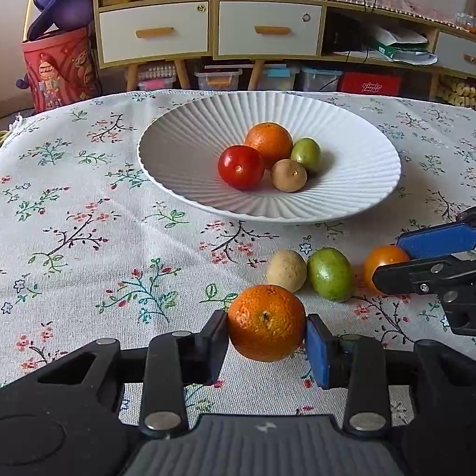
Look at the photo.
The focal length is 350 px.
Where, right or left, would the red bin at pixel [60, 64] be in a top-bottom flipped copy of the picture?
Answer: Left.
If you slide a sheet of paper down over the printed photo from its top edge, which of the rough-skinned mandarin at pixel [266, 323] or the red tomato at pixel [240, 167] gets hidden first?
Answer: The red tomato.
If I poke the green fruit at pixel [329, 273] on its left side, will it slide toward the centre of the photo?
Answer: No.
